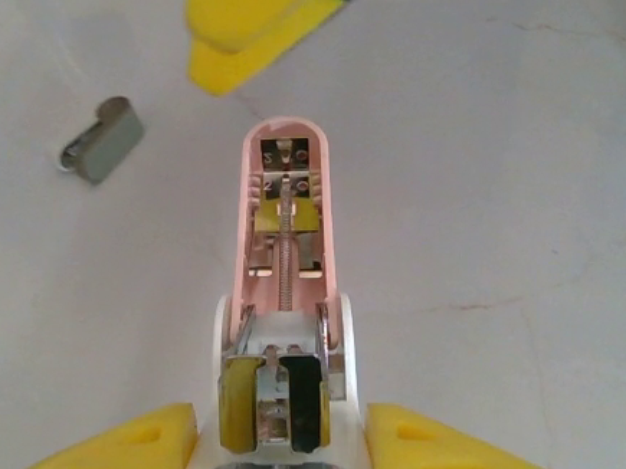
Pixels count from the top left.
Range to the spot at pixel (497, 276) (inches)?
~11.6 inches

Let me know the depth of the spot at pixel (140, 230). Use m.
~0.350 metres

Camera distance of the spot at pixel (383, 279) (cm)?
~30.4 centimetres

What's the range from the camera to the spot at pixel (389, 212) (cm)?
~33.1 centimetres

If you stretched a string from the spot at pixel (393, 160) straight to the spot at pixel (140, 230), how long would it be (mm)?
~164 millimetres

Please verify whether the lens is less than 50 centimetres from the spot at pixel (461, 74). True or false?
true

